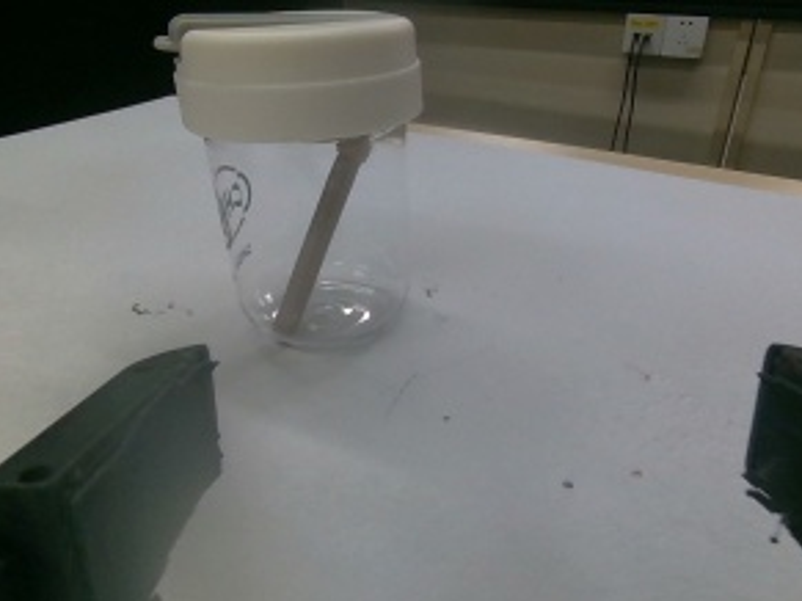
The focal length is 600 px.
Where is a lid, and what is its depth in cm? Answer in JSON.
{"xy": [290, 75], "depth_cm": 16.8}
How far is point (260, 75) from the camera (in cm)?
16.8
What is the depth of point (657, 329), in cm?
24.6
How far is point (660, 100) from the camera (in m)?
1.395
